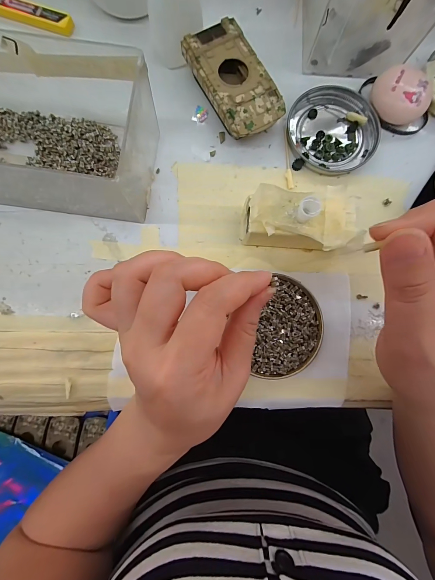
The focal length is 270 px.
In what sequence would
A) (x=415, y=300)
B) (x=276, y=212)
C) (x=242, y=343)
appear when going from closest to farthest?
(x=415, y=300), (x=242, y=343), (x=276, y=212)

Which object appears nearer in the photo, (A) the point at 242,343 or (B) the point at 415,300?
(B) the point at 415,300

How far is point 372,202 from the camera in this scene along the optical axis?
0.764 feet

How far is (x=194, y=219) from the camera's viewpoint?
0.747ft

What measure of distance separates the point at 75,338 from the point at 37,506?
16.4 centimetres

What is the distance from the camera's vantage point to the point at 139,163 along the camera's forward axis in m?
0.23

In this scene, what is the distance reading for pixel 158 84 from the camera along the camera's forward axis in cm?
24.8

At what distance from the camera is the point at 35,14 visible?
23.9 centimetres

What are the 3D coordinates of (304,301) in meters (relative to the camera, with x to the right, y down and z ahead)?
(0.070, 0.009, 0.216)

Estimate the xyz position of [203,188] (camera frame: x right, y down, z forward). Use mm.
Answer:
(-12, -88, 232)

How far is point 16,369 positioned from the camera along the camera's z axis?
20.3 cm

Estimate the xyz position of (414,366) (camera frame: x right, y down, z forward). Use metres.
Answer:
(0.093, 0.036, 0.127)

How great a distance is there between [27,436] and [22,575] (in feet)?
1.02

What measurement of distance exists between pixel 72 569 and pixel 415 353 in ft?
0.93

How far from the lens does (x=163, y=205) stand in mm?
229

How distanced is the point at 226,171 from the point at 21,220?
0.18 meters

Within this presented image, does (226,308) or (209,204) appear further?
(209,204)

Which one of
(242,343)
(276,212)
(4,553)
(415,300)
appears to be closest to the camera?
(415,300)

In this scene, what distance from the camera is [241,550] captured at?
0.585ft

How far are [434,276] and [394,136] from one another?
0.650 feet

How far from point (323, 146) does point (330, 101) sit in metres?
0.05

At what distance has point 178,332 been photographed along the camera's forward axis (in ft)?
0.41

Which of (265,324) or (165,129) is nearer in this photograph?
(265,324)
